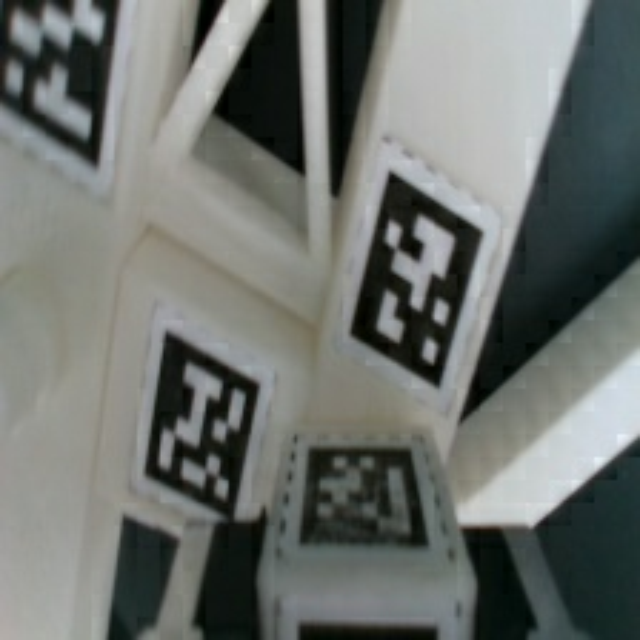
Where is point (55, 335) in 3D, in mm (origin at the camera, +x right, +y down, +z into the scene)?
(-51, 2, 85)

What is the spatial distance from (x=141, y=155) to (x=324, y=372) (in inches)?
1.65

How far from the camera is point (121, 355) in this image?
89 mm

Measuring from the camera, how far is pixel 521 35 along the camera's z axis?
7.7 centimetres

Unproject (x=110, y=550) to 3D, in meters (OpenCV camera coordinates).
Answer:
(-0.059, 0.036, 0.124)

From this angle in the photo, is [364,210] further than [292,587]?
Yes

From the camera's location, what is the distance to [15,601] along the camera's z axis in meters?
0.10

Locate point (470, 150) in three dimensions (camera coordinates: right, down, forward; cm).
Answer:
(2.6, -1.7, 8.1)

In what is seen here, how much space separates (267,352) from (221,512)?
0.078 feet

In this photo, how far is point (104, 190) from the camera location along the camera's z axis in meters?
0.08

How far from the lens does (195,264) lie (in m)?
0.09

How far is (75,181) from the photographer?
0.270ft

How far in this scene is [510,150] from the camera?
0.08 metres

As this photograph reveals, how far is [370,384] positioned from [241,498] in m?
0.03

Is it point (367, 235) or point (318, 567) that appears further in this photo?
point (367, 235)

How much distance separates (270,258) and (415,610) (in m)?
0.05

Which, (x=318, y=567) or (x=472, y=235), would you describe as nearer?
(x=318, y=567)

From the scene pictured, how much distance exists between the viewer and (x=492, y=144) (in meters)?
0.08

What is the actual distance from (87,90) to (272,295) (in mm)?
40

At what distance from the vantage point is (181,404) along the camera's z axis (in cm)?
9.2
